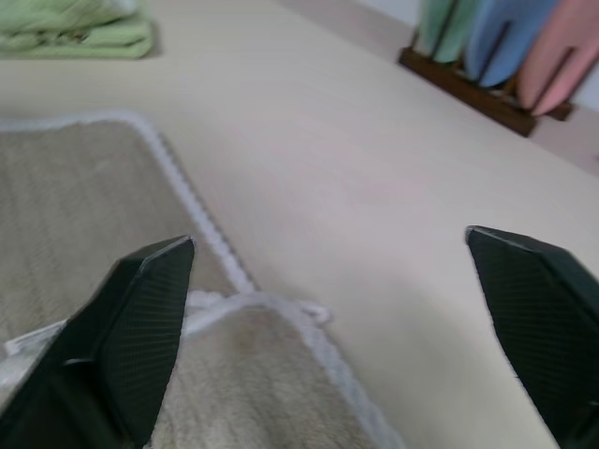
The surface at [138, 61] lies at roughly 15.0 inches from the camera.
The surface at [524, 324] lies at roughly 3.0 inches from the camera.
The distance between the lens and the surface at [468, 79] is 17.2 inches.
